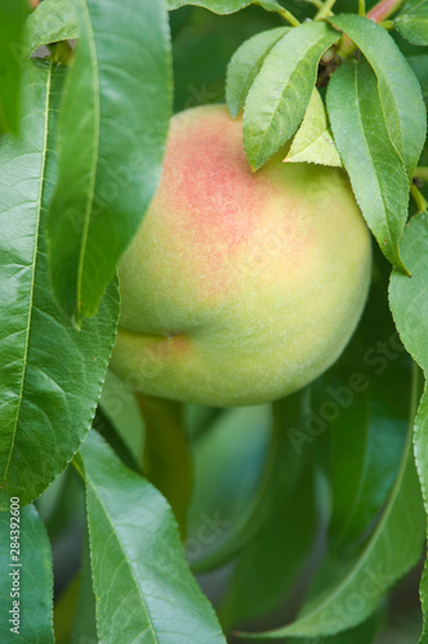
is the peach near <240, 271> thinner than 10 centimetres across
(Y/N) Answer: Y.
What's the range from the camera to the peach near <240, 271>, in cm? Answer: 30.7 centimetres.
